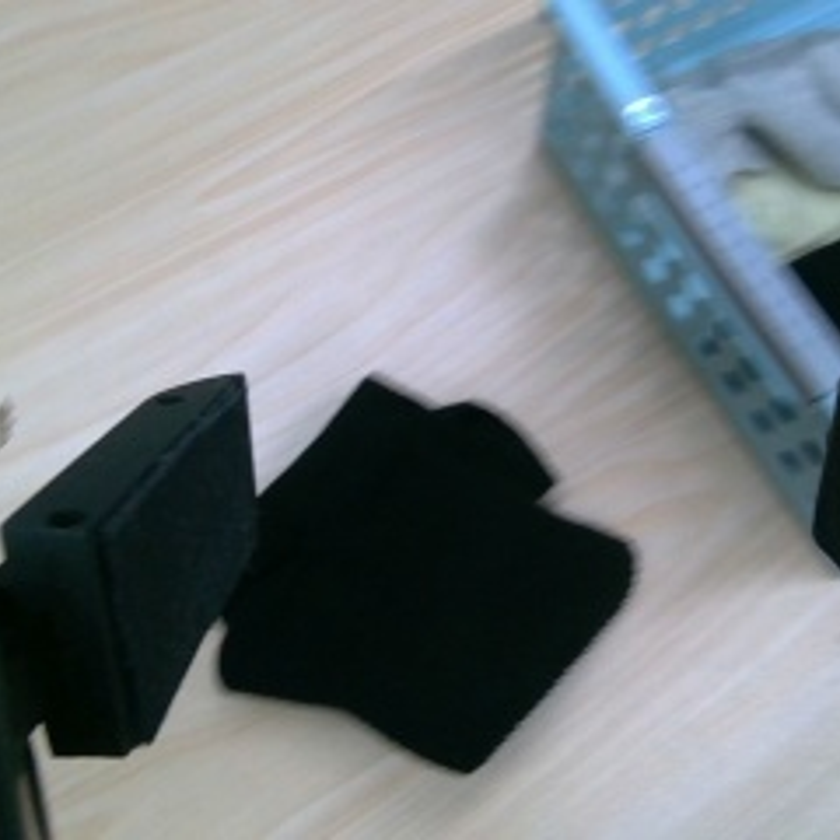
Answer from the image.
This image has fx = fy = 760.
The black sock at (428, 572) is approximately 4 inches in width.
Comparing the blue basket at (701, 218) and the black sock at (428, 572), the smaller distance from the camera belongs to the blue basket.
distance from the black sock at (428, 572) to the blue basket at (701, 218) is roughly 5 inches
